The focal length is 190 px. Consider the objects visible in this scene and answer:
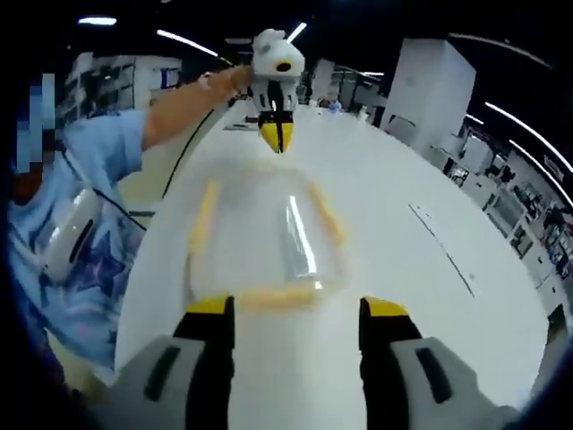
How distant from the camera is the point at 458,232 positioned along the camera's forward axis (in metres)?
0.383

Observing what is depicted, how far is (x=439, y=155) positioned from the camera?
225.3cm

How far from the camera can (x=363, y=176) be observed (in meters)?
0.512

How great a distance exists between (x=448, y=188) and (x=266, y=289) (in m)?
0.878

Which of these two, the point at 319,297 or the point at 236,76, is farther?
the point at 236,76

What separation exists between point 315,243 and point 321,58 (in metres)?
5.717

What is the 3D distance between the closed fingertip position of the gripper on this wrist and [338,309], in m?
0.101

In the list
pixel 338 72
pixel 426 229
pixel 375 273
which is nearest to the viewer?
pixel 375 273

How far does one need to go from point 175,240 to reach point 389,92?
12.776 ft

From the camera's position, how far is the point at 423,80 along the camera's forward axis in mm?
1791

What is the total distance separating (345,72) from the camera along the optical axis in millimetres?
3884

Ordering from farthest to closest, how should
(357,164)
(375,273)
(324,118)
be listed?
1. (324,118)
2. (357,164)
3. (375,273)

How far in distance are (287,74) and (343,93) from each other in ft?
17.211

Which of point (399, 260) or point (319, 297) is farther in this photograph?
point (399, 260)

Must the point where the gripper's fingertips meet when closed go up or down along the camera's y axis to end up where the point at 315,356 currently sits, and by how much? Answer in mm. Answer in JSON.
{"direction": "down", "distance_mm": 89}

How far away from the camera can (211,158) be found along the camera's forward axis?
1.506 ft

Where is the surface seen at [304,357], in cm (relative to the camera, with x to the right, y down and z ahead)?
(0.8, 14.3, 15.4)

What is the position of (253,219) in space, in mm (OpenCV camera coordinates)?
(-70, 4, 302)

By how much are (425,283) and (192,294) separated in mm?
343

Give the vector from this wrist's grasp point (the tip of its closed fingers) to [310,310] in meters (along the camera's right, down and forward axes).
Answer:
(0.004, 0.052, 0.071)

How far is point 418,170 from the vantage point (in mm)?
704

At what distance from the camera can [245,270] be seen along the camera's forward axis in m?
0.228

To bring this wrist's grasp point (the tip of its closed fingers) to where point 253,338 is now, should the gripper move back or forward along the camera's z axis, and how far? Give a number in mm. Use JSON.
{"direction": "forward", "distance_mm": 36}

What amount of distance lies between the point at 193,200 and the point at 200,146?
0.997 feet

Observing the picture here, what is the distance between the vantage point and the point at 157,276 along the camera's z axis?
18.9cm

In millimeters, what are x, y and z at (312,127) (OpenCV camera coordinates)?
(82, -461, 886)

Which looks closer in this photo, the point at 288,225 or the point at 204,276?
the point at 204,276
